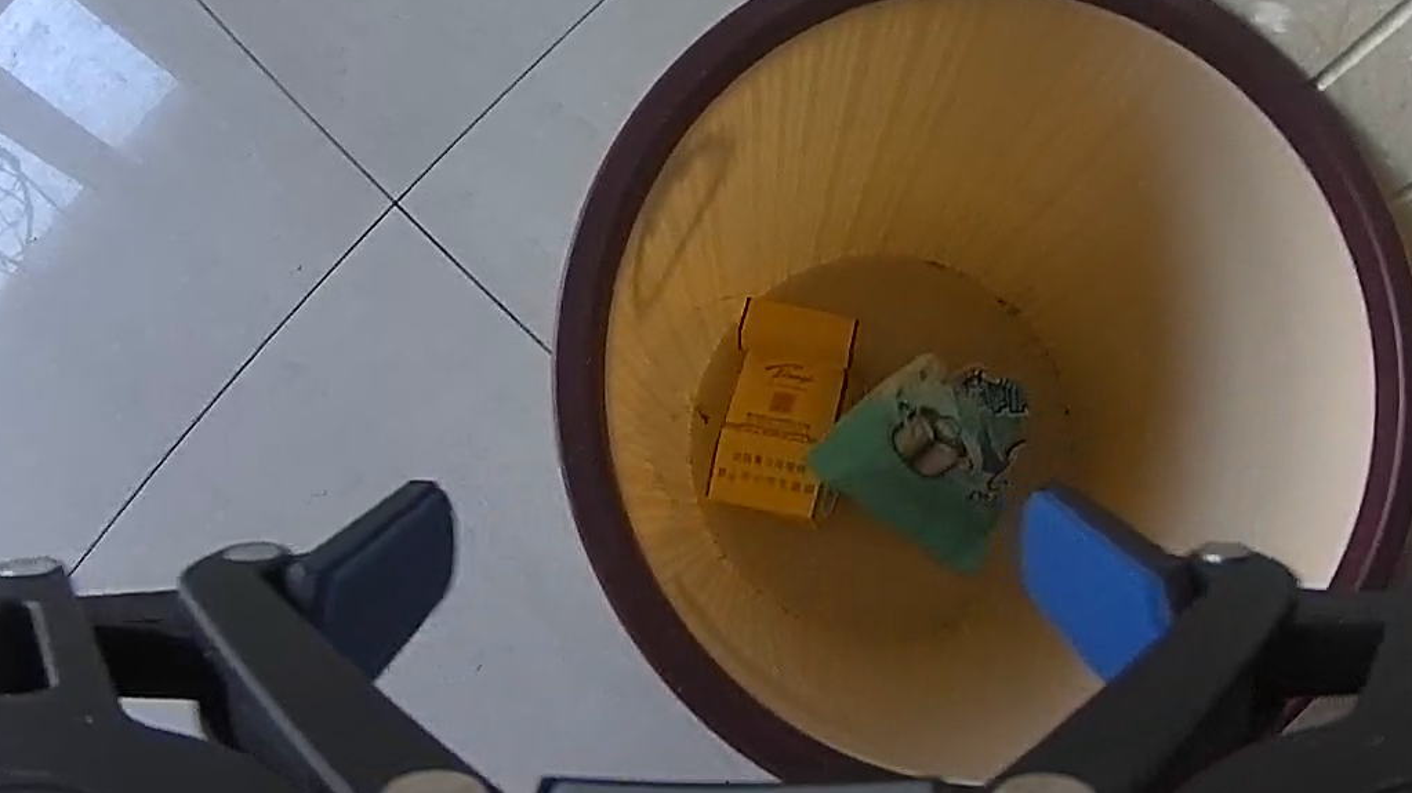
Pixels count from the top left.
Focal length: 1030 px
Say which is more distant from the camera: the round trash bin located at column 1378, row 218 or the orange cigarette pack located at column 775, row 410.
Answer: The orange cigarette pack.
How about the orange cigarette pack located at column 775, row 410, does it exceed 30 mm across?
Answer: Yes.
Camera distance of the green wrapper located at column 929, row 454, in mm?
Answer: 448 mm.
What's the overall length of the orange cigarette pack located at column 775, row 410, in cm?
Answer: 10.0 cm.
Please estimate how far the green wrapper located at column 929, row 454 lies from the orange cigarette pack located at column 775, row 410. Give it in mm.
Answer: 75 mm.
